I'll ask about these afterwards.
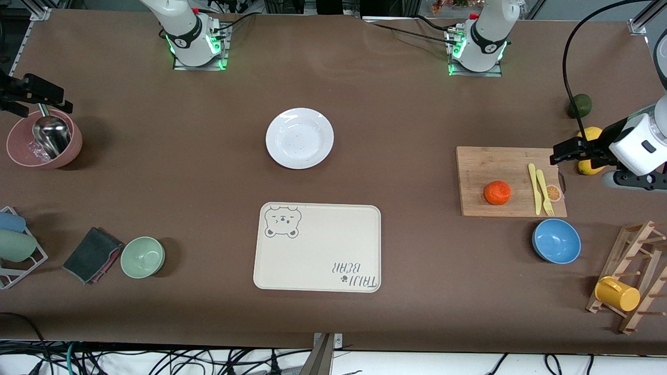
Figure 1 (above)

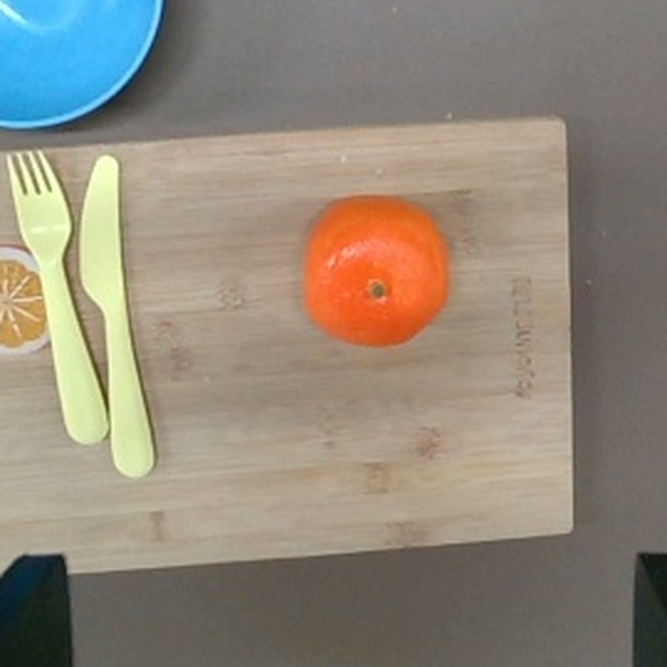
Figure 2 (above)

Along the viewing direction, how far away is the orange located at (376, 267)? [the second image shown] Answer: 44.6 centimeters
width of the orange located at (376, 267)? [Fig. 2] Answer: 7.0 centimeters
